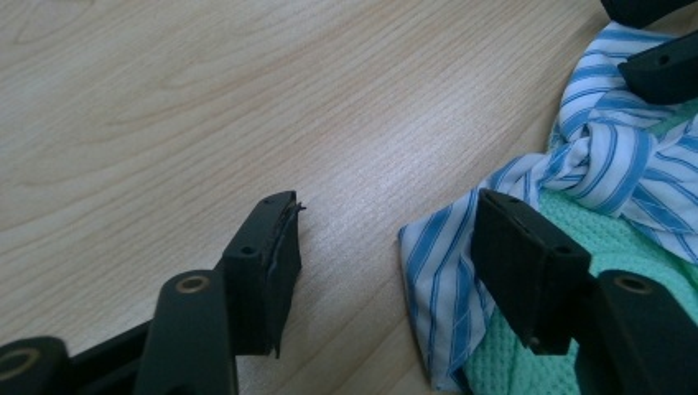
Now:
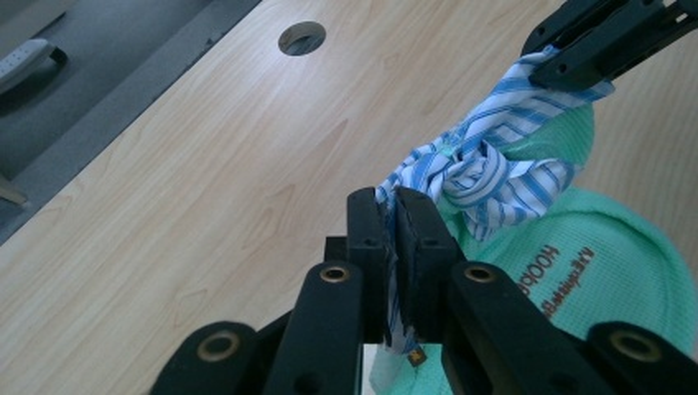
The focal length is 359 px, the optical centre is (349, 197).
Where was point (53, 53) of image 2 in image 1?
out of view
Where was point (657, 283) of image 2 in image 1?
out of view
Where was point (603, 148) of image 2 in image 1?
out of view
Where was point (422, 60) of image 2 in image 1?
out of view
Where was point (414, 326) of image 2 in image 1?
on the gripper
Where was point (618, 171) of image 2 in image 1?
out of view
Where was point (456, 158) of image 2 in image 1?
moved
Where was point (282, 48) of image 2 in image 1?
out of view
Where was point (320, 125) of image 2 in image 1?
out of view
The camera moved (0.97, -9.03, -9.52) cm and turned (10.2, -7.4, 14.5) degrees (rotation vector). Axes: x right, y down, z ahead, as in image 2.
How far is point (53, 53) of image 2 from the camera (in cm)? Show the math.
Match in image 1: out of view, so can't triangulate
Depth ≈ 125.7 cm
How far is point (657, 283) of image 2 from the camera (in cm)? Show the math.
Match in image 1: out of view, so can't triangulate
Depth ≈ 20.0 cm
